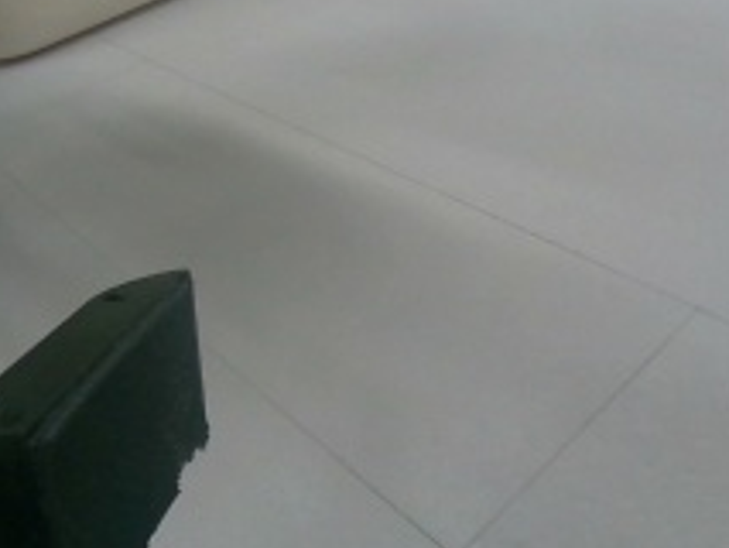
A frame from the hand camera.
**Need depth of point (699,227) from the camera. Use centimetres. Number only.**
21.2

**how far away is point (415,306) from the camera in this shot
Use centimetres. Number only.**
21.0

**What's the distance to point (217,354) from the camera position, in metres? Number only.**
0.211

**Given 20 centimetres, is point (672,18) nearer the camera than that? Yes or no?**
no

